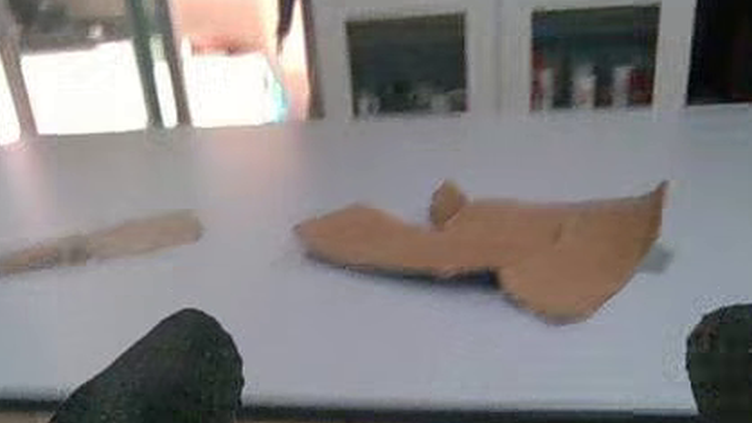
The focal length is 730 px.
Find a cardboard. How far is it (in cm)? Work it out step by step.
Position in the image: (560, 258)
Edges: (308, 252), (646, 252)
Size in the image = 646 - 308 = 338 px
True size ~ 21.9 cm
Distance = focal length * true size / size in the image = 730 * 21.9 / 338 = 47.3 cm
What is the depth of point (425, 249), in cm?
47.0
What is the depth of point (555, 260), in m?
0.440
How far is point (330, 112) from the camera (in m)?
1.353
